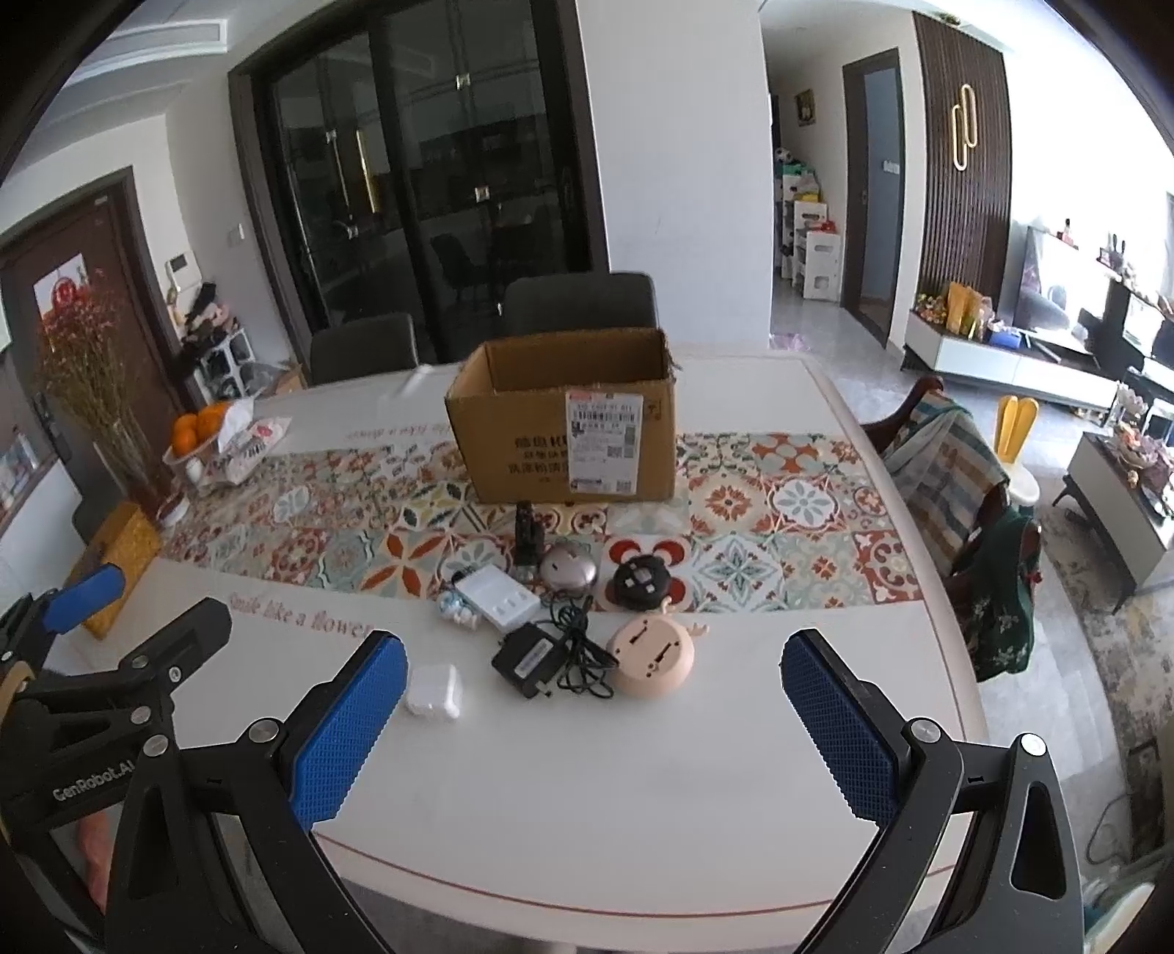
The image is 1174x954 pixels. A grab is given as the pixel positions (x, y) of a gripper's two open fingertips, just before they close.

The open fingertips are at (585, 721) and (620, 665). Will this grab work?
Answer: No

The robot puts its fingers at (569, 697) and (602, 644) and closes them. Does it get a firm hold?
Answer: Yes

